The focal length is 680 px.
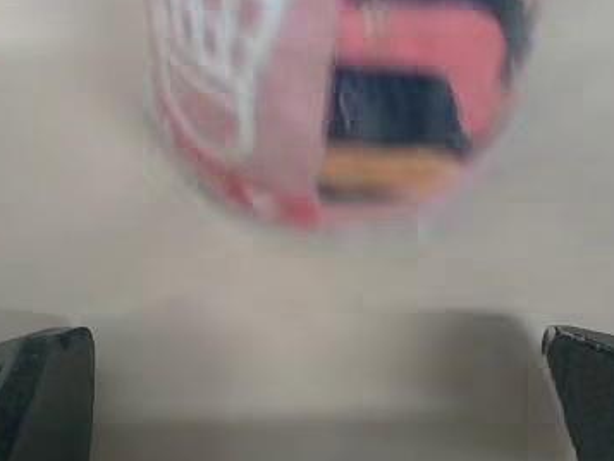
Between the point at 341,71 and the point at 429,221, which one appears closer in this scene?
the point at 341,71

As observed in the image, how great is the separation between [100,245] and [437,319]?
0.175 feet

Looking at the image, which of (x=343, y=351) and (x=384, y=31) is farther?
(x=343, y=351)

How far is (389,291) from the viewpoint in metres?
0.10

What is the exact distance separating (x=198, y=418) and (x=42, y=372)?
0.03 metres

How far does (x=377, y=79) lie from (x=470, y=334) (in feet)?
0.14

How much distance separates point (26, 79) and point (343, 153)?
59mm

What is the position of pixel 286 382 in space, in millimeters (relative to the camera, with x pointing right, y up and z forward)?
(-3, -22, 99)

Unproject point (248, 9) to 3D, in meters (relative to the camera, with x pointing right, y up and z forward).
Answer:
(-0.006, 0.024, 0.075)

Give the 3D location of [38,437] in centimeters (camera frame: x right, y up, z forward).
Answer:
(-2.9, -2.2, 7.0)

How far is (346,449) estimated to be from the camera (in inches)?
3.71

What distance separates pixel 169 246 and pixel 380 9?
4.9cm

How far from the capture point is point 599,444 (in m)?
0.08

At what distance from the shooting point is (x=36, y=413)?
70 millimetres

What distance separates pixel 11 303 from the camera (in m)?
0.10

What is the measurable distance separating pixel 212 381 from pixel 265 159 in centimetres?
3.3

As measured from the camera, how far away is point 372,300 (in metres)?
0.10

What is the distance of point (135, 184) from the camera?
108 mm

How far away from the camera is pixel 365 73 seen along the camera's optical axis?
3.18 inches

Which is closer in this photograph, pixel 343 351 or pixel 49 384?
pixel 49 384

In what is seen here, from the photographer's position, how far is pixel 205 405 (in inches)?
3.77
